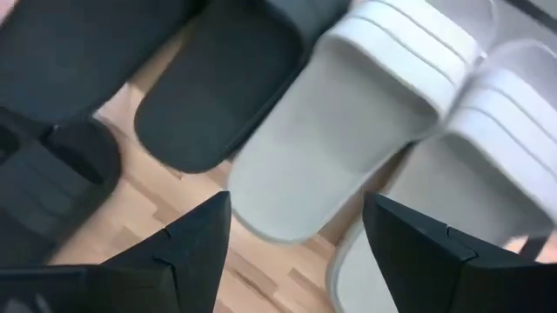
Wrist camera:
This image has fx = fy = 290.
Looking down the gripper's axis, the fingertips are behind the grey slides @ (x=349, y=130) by 11.0 centimeters.
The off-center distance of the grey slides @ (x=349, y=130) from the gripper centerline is 4.5 centimeters to the right.
